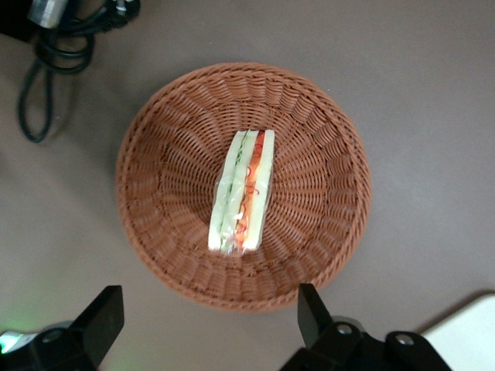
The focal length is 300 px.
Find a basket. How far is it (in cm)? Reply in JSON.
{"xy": [167, 147], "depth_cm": 37.9}
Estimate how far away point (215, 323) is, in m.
0.44
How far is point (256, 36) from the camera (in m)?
0.36
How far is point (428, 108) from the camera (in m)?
0.36
